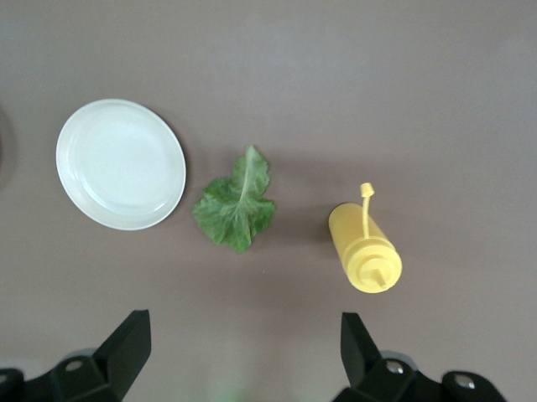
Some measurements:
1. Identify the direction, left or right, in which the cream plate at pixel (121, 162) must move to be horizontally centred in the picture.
Right.
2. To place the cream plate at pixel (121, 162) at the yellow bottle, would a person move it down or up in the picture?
Down.
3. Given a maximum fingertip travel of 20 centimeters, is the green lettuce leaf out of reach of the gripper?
Yes.
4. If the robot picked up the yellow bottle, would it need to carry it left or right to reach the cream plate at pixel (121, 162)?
Left.
